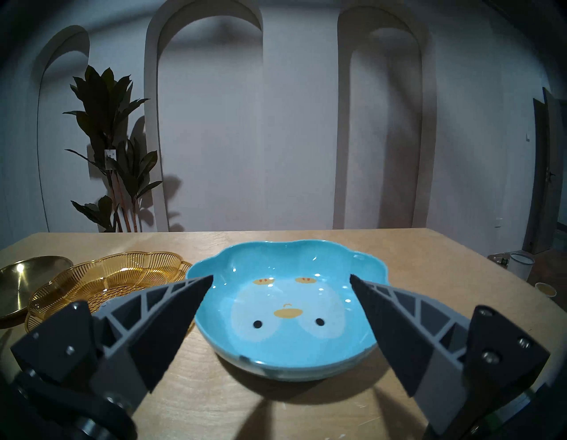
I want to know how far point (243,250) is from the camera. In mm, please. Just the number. 322
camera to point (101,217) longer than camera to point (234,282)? yes
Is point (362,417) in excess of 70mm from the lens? yes
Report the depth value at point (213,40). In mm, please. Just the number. 1374
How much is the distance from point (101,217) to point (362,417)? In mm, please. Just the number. 1568
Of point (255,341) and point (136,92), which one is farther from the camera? point (136,92)
